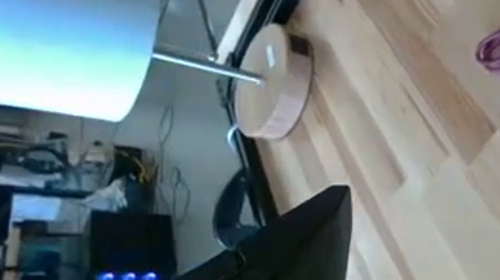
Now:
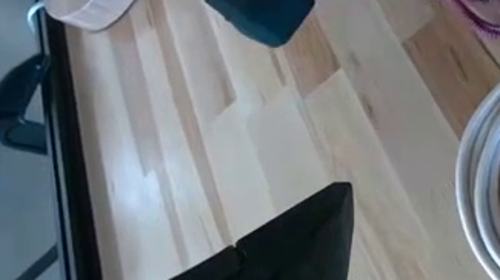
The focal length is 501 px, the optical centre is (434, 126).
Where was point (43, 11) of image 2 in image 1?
[238, 131]
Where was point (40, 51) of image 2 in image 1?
[242, 166]
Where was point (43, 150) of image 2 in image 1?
hidden
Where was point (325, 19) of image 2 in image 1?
[472, 88]
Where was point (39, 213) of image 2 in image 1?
out of view
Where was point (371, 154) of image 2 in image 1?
out of view
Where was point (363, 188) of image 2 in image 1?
out of view
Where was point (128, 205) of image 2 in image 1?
out of view
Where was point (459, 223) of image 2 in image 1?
out of view
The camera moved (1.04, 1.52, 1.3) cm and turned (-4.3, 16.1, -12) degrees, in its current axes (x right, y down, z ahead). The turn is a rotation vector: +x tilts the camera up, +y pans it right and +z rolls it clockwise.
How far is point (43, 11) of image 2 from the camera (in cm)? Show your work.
In image 1: (238, 131)
Lens distortion: too large to triangulate
Depth ≈ 54.2 cm
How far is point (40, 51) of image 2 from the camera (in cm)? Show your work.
In image 1: (242, 166)
Lens distortion: too large to triangulate
Depth ≈ 51.8 cm
